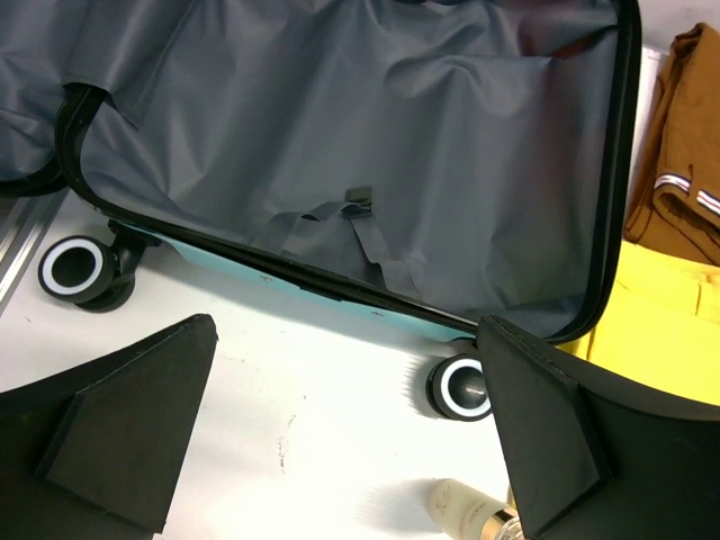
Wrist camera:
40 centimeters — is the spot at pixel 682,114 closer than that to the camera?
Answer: Nope.
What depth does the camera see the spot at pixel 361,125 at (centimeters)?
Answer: Approximately 44.2 centimeters.
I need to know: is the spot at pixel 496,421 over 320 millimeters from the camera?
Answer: Nope.
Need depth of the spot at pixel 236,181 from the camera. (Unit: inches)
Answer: Approximately 16.1 inches.
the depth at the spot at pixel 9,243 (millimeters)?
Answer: Approximately 381 millimeters.
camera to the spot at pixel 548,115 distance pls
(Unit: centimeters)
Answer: Approximately 44.2 centimeters.
